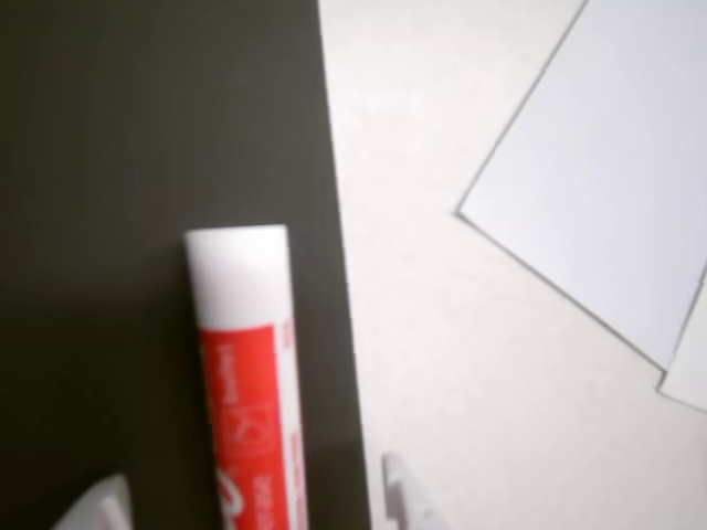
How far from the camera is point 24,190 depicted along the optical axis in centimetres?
8.5

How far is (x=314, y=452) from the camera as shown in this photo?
0.107 m

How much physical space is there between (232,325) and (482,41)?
0.098 m

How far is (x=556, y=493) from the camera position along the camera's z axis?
13.1cm

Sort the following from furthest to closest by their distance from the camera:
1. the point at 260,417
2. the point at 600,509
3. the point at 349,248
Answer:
the point at 600,509 > the point at 349,248 > the point at 260,417

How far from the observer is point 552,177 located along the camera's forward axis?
11.4cm

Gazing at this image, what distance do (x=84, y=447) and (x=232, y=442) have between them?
0.150 ft

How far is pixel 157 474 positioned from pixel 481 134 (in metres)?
0.125

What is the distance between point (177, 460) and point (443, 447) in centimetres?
7.6

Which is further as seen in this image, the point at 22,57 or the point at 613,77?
the point at 613,77

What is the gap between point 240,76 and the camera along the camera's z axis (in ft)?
0.302

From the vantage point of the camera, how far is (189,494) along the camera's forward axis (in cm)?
10.1

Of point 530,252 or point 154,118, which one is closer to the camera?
point 154,118

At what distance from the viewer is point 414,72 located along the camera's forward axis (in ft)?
0.333

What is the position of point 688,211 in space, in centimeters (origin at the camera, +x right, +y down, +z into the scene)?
(11.2, -2.0, 12.7)

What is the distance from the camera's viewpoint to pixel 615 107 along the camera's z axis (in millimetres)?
115

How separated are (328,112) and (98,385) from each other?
0.289ft

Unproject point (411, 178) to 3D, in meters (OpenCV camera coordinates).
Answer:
(0.017, -0.025, 0.105)

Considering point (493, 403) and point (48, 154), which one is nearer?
point (48, 154)

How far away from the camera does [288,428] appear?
0.080m

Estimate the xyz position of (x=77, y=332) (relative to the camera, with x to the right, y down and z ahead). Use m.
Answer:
(-0.065, 0.015, 0.091)

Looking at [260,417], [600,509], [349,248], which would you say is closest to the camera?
[260,417]

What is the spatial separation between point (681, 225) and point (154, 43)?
0.536 feet
